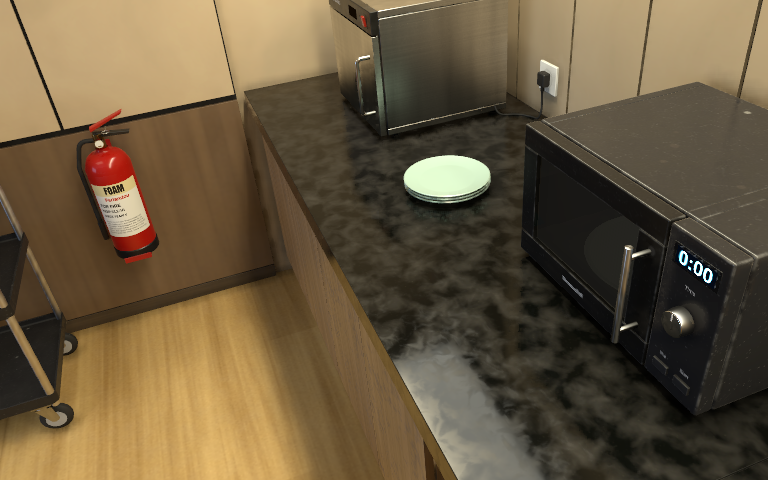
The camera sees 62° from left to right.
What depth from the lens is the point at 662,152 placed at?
102.3 cm

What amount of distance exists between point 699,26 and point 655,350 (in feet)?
2.25

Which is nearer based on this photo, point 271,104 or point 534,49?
point 534,49

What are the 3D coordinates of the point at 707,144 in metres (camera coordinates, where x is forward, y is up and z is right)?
(1.033, 0.154, 0.523)

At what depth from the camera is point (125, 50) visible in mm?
2061

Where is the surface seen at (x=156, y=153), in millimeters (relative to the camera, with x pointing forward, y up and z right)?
(2260, 306, -805)

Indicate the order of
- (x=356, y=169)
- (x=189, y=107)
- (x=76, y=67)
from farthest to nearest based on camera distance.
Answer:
(x=189, y=107)
(x=76, y=67)
(x=356, y=169)

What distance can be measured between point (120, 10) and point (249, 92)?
18.81 inches

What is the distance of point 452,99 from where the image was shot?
184.0cm

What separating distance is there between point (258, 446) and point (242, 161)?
3.385 feet

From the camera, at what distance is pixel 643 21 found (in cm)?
139.7

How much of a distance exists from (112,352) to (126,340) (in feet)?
0.23

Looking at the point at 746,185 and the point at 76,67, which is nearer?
the point at 746,185

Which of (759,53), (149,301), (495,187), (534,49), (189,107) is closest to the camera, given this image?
(759,53)

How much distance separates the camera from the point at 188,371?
226.0 cm

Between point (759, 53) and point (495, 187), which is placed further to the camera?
point (495, 187)

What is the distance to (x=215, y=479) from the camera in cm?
187.4

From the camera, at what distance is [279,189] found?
229.1 cm

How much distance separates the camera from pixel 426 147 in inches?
69.72

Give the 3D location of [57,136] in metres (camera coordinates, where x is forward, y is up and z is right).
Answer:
(2.124, 0.344, -1.086)

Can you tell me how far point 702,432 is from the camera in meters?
0.92

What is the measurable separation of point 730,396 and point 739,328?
0.468ft

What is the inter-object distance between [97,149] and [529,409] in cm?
168.5
